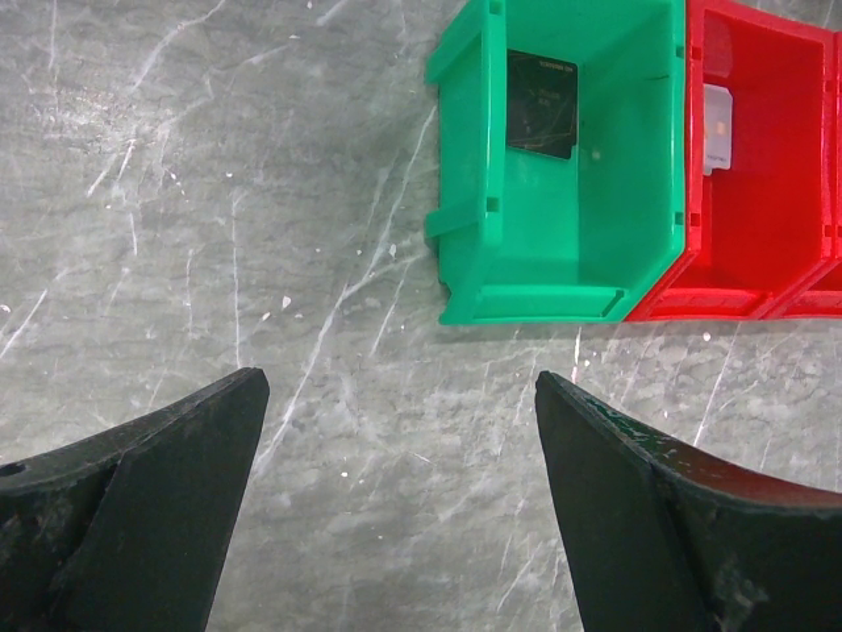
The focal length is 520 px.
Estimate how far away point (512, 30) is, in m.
0.303
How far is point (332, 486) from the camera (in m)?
0.290
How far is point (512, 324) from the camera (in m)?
0.328
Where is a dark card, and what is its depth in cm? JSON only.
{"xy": [542, 104], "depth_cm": 32.7}
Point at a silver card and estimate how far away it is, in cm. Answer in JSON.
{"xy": [717, 129], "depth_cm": 35.9}
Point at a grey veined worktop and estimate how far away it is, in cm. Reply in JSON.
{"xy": [199, 198], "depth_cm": 26.2}
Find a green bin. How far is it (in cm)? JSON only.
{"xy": [526, 303], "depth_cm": 28.3}
